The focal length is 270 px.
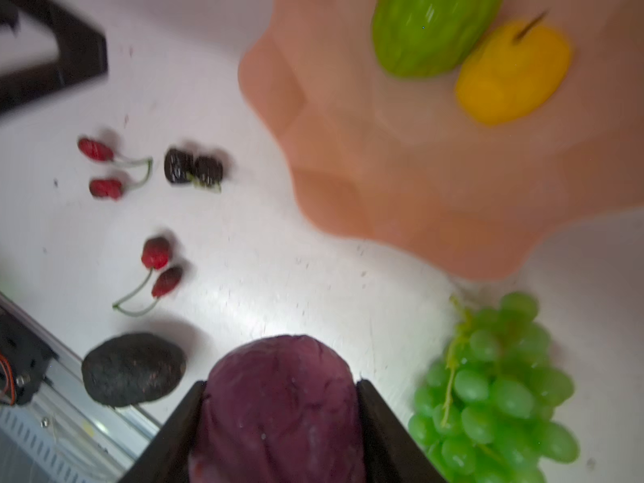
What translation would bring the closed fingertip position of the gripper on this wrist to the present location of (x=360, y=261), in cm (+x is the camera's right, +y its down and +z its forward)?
(4.4, -3.5, 13.7)

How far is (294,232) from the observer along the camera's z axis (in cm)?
23.4

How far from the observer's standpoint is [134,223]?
0.247 metres

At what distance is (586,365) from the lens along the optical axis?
219 millimetres

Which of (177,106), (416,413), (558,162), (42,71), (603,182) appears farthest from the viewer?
(177,106)

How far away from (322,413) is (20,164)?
40.6 centimetres

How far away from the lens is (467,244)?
0.175 metres

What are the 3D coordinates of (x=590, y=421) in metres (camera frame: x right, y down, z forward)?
(0.185, 0.118, 0.220)

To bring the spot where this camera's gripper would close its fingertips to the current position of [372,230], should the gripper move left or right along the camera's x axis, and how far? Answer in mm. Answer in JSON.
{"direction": "right", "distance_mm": 45}

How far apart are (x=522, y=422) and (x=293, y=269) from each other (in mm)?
168

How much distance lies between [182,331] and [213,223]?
0.103 m

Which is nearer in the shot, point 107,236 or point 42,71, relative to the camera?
point 42,71

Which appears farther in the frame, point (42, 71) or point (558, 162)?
point (558, 162)

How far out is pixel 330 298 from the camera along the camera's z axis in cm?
23.3

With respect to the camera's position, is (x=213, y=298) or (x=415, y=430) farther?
(x=213, y=298)

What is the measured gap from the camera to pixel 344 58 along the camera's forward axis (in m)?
0.212

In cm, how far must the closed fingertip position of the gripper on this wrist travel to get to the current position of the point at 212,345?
18.0

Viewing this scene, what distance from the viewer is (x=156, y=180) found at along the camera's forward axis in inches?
9.60

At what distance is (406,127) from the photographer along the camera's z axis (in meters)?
0.220

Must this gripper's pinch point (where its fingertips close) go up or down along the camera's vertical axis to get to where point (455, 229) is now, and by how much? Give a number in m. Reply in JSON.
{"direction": "up", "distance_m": 0.057}

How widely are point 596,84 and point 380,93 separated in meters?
0.123

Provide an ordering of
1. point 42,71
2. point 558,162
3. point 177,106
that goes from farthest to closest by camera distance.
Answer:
point 177,106 → point 558,162 → point 42,71

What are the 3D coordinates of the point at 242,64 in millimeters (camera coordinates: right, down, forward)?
(-53, -108, 169)

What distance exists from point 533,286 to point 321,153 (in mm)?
178

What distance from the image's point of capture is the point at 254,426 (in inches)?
2.55

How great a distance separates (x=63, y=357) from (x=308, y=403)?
0.346 meters

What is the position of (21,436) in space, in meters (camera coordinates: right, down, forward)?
(-0.344, 0.211, 0.263)
